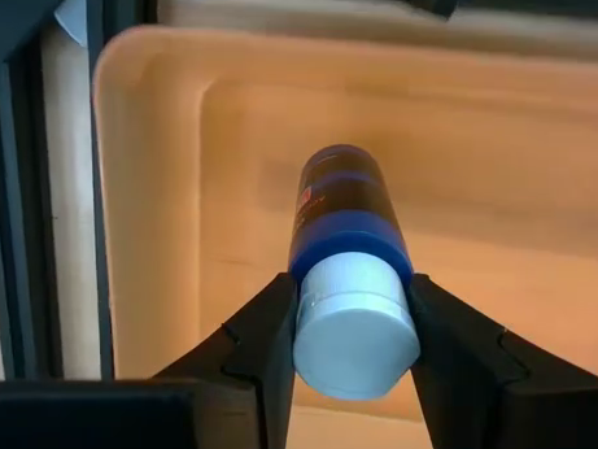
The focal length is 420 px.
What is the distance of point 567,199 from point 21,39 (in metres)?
0.234

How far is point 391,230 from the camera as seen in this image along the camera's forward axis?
0.105 meters

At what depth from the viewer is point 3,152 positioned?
7.53 inches

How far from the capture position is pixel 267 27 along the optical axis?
0.176 metres

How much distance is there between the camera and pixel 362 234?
0.319 ft

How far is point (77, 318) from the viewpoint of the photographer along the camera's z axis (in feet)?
0.760

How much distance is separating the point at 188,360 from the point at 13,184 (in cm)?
17.8

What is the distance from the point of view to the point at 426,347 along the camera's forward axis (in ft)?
0.269

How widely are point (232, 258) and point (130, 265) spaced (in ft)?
0.190

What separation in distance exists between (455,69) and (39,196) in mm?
199

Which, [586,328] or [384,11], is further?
[586,328]

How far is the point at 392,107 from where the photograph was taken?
0.178m

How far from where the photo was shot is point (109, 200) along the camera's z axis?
0.456 ft

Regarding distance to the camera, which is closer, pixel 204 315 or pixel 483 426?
pixel 483 426

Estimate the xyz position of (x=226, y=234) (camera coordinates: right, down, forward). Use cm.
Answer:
(-3.5, 0.5, 20.5)

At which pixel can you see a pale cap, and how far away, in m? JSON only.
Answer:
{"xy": [356, 326], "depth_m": 0.081}

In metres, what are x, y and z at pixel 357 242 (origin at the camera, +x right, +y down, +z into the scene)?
(0.014, 0.004, 0.098)

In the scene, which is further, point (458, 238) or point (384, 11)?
point (458, 238)
